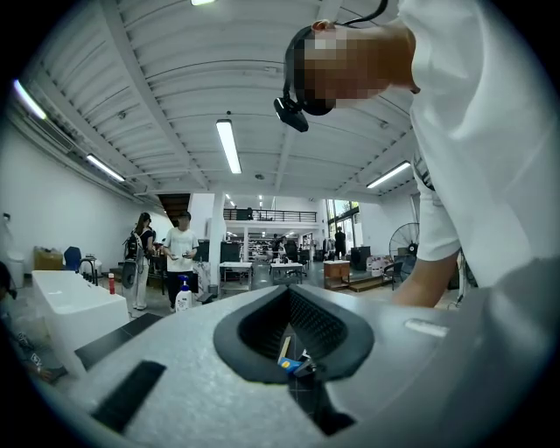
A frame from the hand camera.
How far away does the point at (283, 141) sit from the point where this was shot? 2051 mm.
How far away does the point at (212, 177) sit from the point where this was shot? 3099 mm.
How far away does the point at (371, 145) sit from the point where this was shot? 1976 mm.
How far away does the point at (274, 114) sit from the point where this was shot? 1520 mm.
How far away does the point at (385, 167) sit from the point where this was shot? 2554 mm.
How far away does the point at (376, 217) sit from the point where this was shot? 4356 mm.
